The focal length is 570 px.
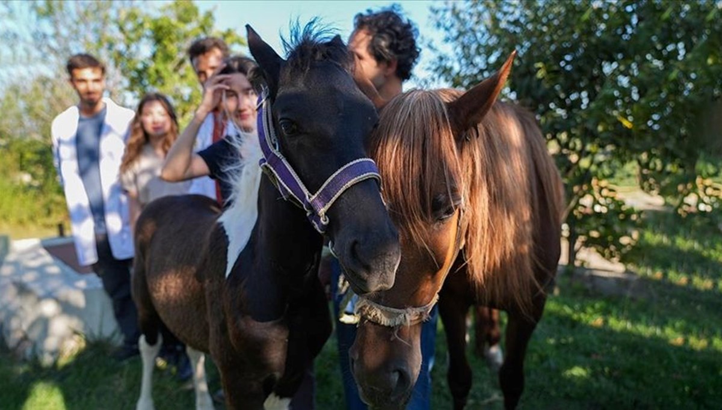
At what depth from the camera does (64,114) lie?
4750 millimetres

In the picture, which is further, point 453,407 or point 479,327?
point 479,327

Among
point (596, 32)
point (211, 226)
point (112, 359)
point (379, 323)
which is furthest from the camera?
point (596, 32)

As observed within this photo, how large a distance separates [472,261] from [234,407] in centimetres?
114

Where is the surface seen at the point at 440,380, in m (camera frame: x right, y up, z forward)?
(0.59, -1.30, 4.24)

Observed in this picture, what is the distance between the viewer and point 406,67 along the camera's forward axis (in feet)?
10.00

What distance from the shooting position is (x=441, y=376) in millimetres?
4312

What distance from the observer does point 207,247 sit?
265 centimetres

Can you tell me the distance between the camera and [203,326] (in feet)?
8.76

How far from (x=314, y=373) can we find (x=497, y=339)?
1.48 meters

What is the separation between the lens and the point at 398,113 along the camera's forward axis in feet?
6.59

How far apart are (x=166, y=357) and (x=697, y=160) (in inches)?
171

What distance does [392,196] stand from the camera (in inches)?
74.1

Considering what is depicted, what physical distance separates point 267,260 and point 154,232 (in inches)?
61.1

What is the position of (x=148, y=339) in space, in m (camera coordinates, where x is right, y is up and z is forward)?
(-1.37, -0.88, 3.71)

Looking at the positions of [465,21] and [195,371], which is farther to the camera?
[465,21]

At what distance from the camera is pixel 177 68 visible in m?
8.57

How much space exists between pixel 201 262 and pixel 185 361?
2.04m

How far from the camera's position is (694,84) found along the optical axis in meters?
4.11

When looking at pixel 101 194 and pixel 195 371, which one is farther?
pixel 101 194

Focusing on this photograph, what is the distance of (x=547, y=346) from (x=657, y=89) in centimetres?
223

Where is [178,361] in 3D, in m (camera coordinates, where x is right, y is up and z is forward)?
(-1.43, -1.22, 4.49)

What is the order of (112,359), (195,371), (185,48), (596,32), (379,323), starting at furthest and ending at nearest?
(185,48)
(596,32)
(112,359)
(195,371)
(379,323)
